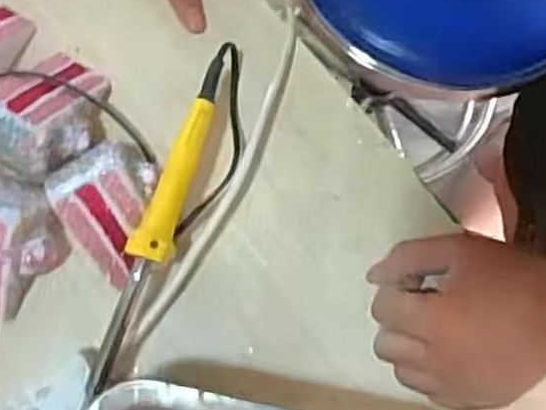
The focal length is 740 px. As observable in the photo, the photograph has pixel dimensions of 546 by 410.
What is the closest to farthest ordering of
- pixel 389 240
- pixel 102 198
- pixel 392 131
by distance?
pixel 102 198
pixel 389 240
pixel 392 131

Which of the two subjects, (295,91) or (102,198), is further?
(295,91)

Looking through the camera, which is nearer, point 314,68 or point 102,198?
point 102,198

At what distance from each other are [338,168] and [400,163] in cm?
4.5

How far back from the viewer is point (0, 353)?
1.634 ft

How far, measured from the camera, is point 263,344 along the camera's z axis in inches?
19.77

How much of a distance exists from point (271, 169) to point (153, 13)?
15.5cm

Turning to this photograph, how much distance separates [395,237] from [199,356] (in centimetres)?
15.2

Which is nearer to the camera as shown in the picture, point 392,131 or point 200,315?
point 200,315

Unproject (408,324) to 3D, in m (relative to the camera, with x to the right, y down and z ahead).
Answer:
(0.081, 0.070, 0.466)

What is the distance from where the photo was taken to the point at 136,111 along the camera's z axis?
527 mm

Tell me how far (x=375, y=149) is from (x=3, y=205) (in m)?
0.253

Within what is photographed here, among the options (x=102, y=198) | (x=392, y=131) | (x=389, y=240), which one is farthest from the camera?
(x=392, y=131)

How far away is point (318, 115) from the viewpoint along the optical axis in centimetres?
52.9

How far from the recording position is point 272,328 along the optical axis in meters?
0.504

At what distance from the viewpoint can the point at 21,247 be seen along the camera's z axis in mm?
469

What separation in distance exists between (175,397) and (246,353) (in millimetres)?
99

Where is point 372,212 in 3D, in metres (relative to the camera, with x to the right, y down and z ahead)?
(0.068, 0.004, 0.519)

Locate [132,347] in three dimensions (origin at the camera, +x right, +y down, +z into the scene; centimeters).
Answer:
(-9.0, 8.9, 48.7)

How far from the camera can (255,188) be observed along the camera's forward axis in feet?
1.688

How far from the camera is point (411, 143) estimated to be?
3.855 ft

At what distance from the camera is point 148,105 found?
528 millimetres

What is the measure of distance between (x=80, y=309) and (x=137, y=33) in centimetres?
20.4
